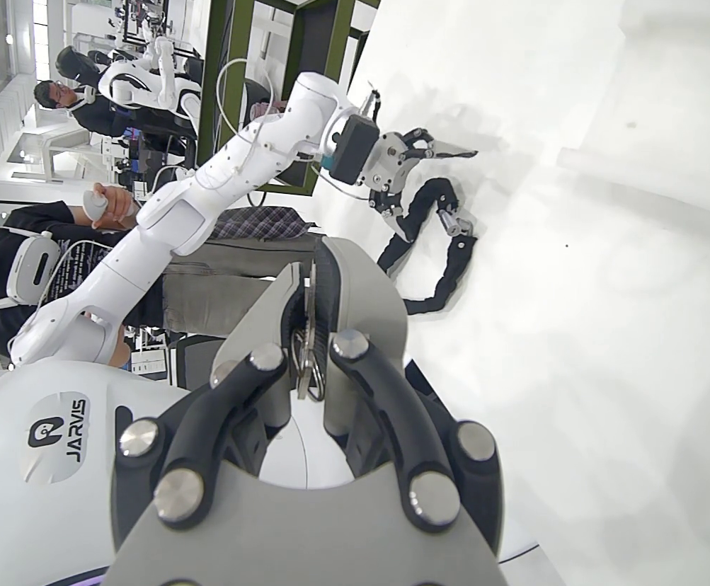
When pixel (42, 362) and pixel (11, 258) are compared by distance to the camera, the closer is pixel (42, 362).
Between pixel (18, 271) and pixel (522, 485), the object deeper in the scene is pixel (18, 271).
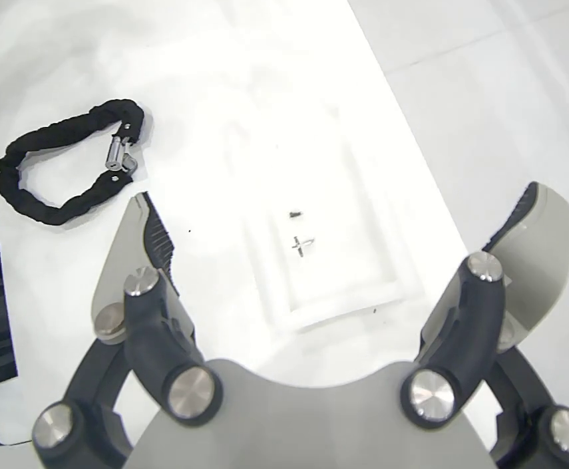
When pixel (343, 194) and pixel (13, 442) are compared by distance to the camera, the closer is pixel (343, 194).
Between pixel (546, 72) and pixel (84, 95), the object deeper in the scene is pixel (546, 72).
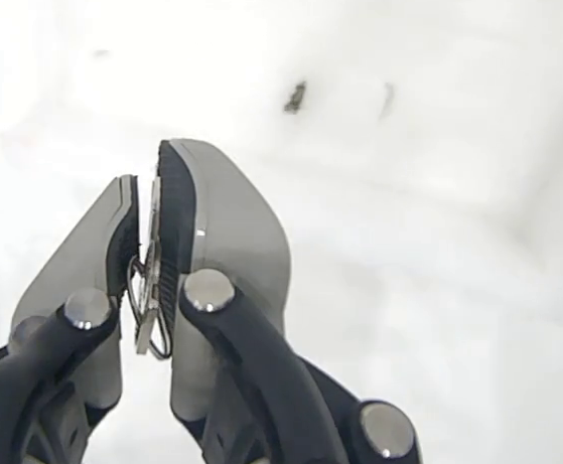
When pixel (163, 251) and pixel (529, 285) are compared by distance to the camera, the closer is pixel (163, 251).
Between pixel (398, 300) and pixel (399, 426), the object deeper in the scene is pixel (398, 300).
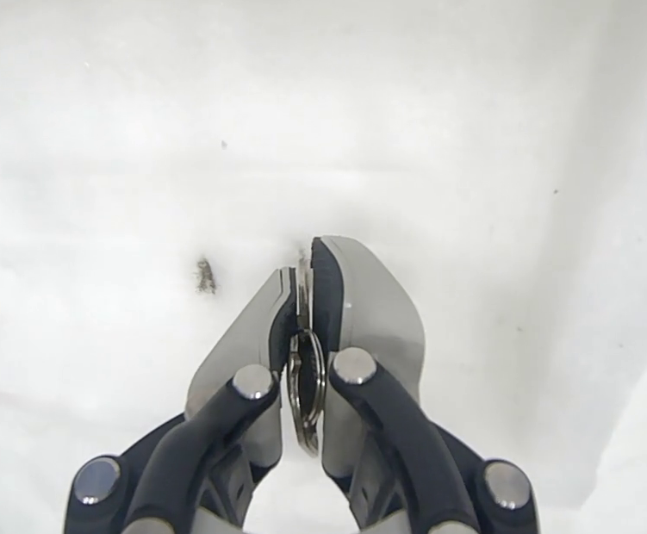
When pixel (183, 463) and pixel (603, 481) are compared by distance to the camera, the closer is pixel (183, 463).
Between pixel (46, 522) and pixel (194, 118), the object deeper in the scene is pixel (46, 522).
